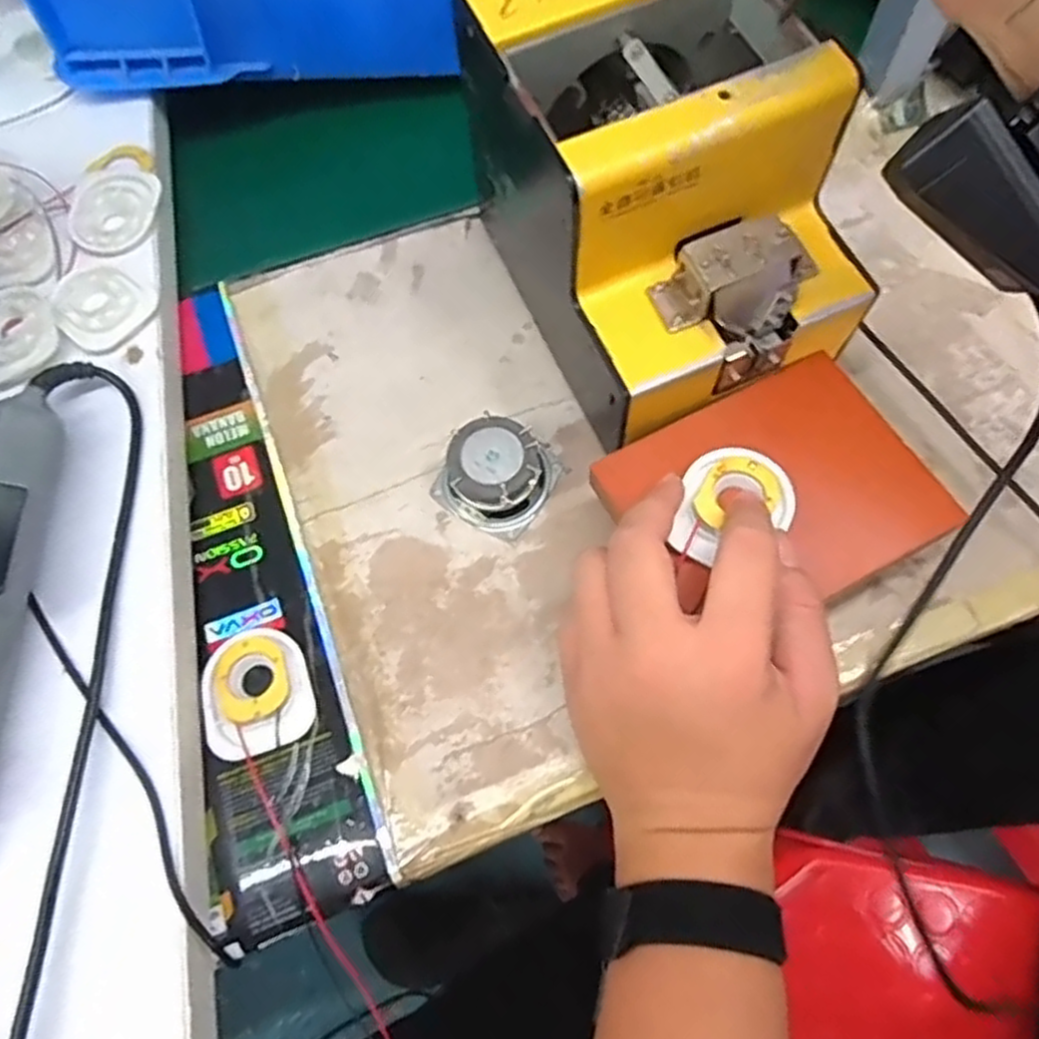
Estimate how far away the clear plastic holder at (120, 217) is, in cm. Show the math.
Edge pixels: (68, 213), (156, 213)
Real size ≈ 5.1 cm
Size in the image = 156 − 68 = 88 px
Focal length ≈ 730 px
Depth = focal length × real size / size in the image = 730 × 5.1 / 88 = 42.3 cm
